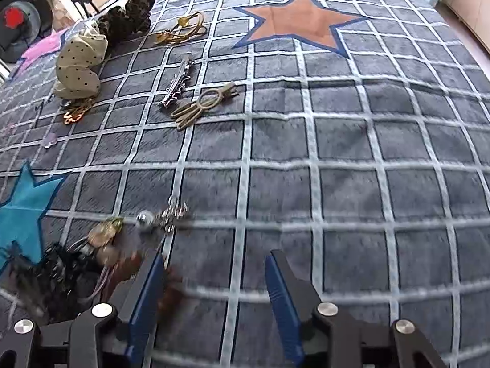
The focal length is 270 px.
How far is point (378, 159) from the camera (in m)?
0.15
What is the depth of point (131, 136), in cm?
21.2
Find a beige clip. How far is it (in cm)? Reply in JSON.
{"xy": [189, 113], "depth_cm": 20.5}
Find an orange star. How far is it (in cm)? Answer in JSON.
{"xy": [303, 20], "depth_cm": 23.6}
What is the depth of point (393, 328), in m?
0.06
